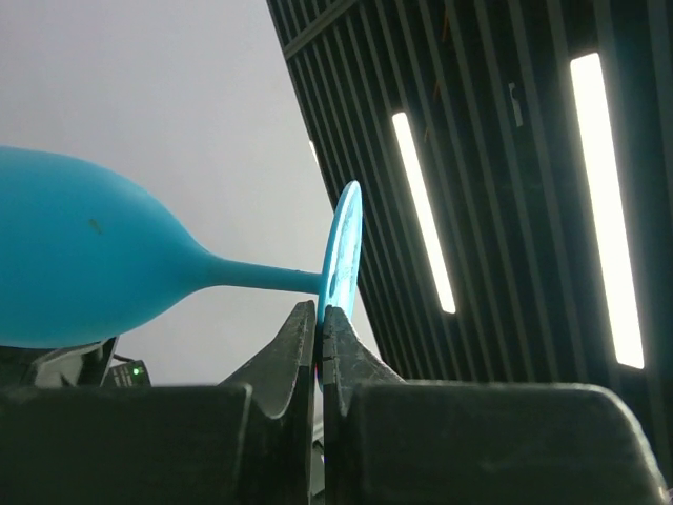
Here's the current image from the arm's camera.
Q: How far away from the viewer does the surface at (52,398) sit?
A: 33 millimetres
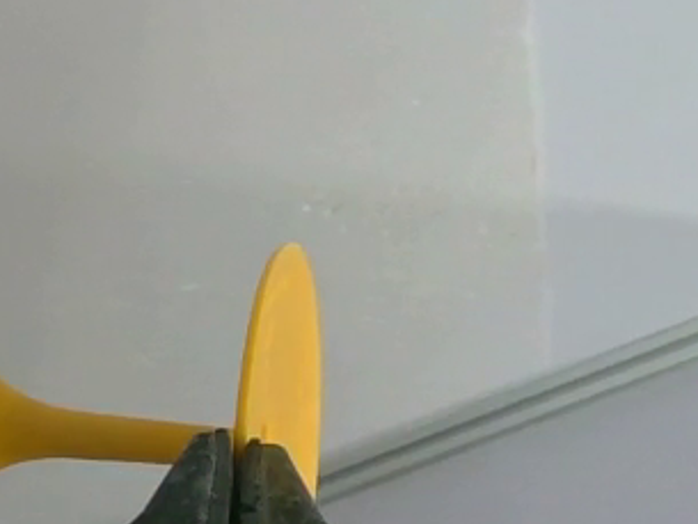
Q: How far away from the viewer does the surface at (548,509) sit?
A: 889 millimetres
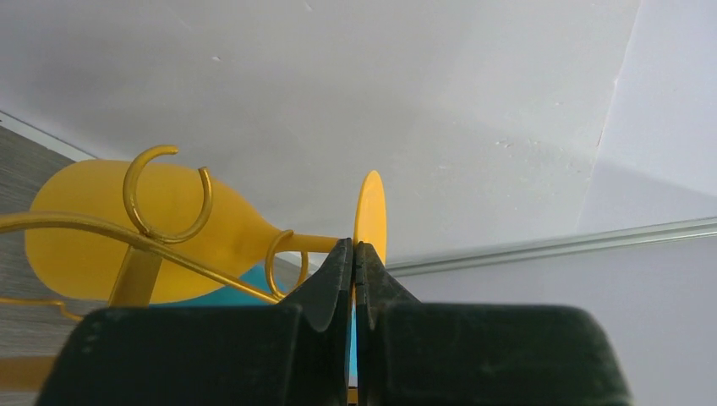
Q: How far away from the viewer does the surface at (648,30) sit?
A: 323 millimetres
